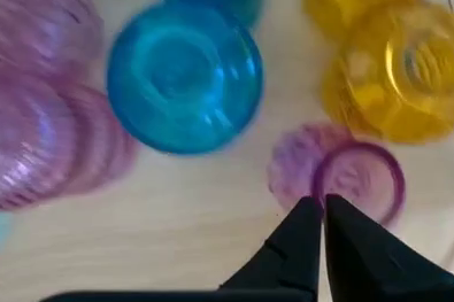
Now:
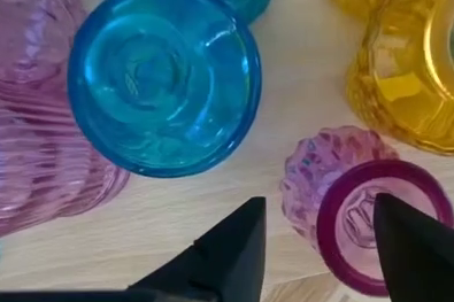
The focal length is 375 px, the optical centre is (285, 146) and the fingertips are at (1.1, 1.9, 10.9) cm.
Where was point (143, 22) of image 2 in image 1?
[182, 34]
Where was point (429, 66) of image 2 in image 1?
[390, 78]
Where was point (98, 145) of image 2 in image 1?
[129, 127]
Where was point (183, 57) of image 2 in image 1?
[210, 62]
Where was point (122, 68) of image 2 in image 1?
[161, 67]
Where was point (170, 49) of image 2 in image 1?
[202, 56]
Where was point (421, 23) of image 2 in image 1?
[384, 46]
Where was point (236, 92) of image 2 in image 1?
[244, 89]
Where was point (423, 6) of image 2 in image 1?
[387, 34]
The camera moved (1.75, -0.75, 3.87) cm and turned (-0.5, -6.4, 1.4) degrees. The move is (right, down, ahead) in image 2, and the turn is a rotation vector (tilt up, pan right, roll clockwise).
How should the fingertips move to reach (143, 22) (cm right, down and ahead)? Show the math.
Match in image 1: (182, 34)
Lens distortion: small
Without the rotation = (182, 34) rotated by (0.5, 6.4, -1.4) degrees = (223, 35)
Disparity in x = 223 - 143 = 80 px
Pixels from centre = 223 - 285 = -62 px
Depth = (focal length × move right - pixels from centre × move ahead) / disparity = (375 × 1.75 - (-62) × 3.87) / 80 = (656.25 - (-239.94)) / 80 = 896.19 / 80 = 11.2 cm
Right of the camera = (x - centre x) × depth / focal length = (143 - 285) × 11.2 / 375 = -4.2 cm
Down from the camera = (y - centre y) × depth / focal length = (22 - 146) × 11.2 / 375 = -3.7 cm
From the fingertips = (right, down, depth) - fingertips = (-4.2, -3.7, 11.2) - (1.1, 1.9, 10.9) = (-5.3, -5.6, 0.3) cm
Is that point where the fingertips would close? no
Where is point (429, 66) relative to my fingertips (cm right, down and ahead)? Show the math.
Match in image 1: (390, 78)
Lens distortion: small
Without the rotation = (390, 78) rotated by (0.5, 6.4, -1.4) degrees = (435, 69)
Disparity in x = 435 - 429 = 6 px, too small to triangulate
Depth ≈ 11.3 cm
Right of the camera = (x - centre x) × depth / focal length = (429 - 285) × 11.3 / 375 = 4.3 cm
Down from the camera = (y - centre y) × depth / focal length = (66 - 146) × 11.3 / 375 = -2.4 cm
From the fingertips = (right, down, depth) - fingertips = (4.3, -2.4, 11.3) - (1.1, 1.9, 10.9) = (3.2, -4.3, 0.4) cm
Is that point where the fingertips would close? no
